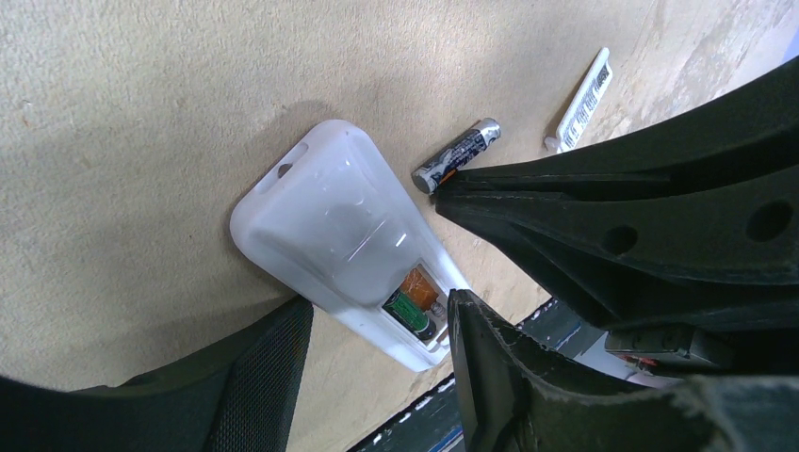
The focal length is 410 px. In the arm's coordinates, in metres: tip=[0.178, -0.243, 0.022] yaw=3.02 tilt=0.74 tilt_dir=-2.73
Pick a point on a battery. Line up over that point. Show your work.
Battery: at (481, 136)
Spot straight below the gripper: (384, 295)
Gap right in the picture ≈ 0.058 m
Gap up in the picture ≈ 0.047 m
Picture right, in the arm's axes = (cos(yaw), sin(yaw)) = (cos(3.02), sin(3.02)) = (-0.993, 0.121)
Picture up, in the arm's axes = (-sin(yaw), cos(yaw)) = (-0.121, -0.993)
Move = gap right × picture right + gap up × picture up = 0.058 × (-0.993, 0.121) + 0.047 × (-0.121, -0.993) = (-0.063, -0.040) m
Goal = tip + move = (0.178, -0.243) + (-0.063, -0.040) = (0.115, -0.283) m
Distance to move = √((-0.063)² + (-0.040)²) = 0.075 m
Lined up to begin with (within 0.02 m)? 0.075 ≥ 0.02, so no
